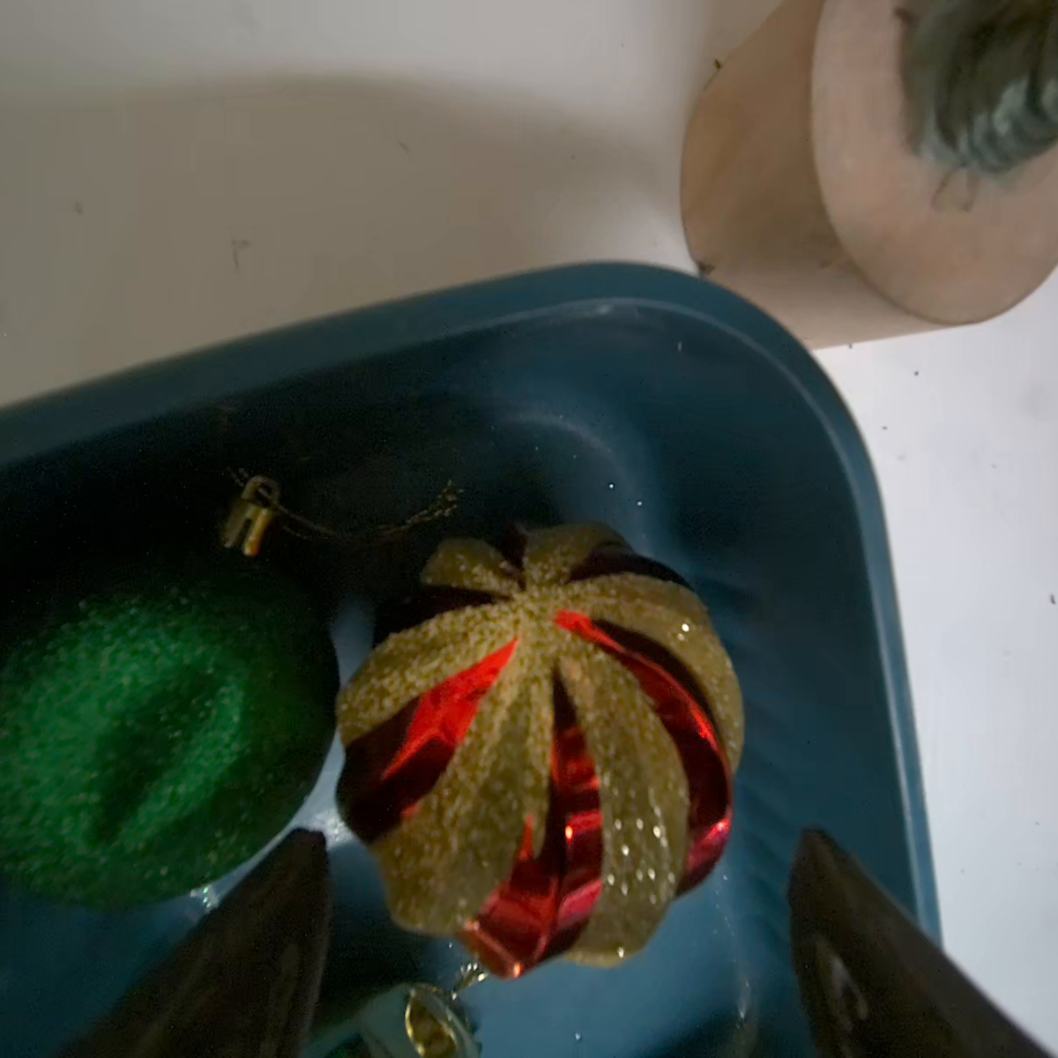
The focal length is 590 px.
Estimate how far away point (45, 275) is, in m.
0.113
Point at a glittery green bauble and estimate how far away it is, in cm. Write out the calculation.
Pixel: (142, 733)
Opposite edges: (96, 585), (190, 888)
Size in the image = sqrt((190 - 96)^2 + (888 - 585)^2) = 317 px
Real size ≈ 4.8 cm
Distance = focal length * real size / size in the image = 590 * 4.8 / 317 = 8.9 cm
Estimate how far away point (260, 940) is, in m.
0.074
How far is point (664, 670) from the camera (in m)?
0.096
